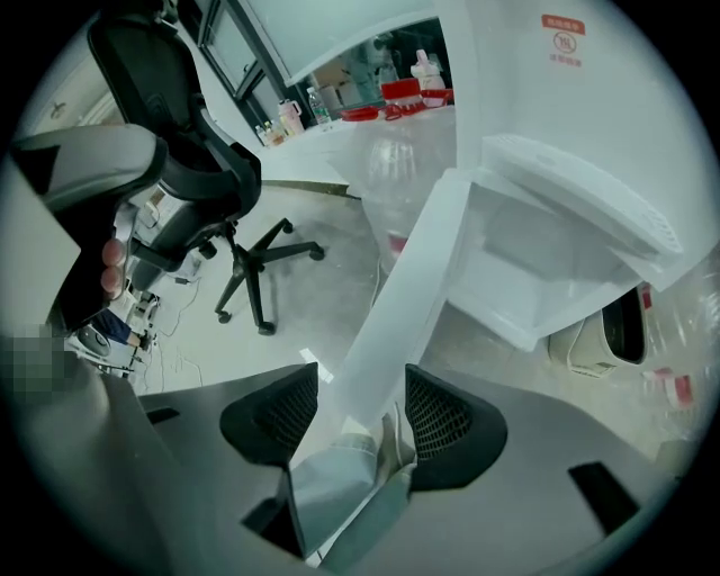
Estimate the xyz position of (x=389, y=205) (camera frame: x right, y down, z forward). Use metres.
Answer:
(0.055, -0.147, 0.293)

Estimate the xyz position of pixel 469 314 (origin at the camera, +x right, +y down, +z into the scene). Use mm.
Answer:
(302, 80, 418)

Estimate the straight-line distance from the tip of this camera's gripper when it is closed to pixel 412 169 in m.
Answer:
0.282

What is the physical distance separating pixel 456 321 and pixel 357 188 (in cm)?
43.9

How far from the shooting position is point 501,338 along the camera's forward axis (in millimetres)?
389

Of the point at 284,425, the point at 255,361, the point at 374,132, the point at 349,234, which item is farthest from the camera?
the point at 349,234

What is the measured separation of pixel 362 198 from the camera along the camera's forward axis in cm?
31.7

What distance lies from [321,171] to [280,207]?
0.510 meters

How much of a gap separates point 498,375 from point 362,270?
0.557 meters

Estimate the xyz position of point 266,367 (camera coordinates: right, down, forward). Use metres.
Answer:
(-0.369, 0.323, 0.584)

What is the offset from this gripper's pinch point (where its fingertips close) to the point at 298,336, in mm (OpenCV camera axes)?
(-222, 140, 496)

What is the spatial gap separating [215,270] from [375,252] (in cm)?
126.5

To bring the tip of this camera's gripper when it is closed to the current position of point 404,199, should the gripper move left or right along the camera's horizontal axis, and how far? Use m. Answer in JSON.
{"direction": "right", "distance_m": 0.084}

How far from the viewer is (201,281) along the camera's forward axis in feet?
3.669

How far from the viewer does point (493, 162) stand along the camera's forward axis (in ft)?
0.401

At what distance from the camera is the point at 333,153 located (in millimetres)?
708

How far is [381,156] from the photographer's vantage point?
24.2 cm

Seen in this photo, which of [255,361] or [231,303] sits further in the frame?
[231,303]

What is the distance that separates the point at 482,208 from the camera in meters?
0.185

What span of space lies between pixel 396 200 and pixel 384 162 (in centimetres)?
6.9

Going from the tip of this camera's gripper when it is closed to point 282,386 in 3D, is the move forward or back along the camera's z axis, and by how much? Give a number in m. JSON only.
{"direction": "back", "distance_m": 0.043}

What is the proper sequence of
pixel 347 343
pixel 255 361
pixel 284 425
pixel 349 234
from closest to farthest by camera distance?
pixel 284 425 → pixel 347 343 → pixel 255 361 → pixel 349 234

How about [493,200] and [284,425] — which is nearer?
[284,425]

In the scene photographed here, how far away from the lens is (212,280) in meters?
1.046

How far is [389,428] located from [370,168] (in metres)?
0.602

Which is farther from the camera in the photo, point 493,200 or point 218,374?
point 218,374

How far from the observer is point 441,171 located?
8.67 inches
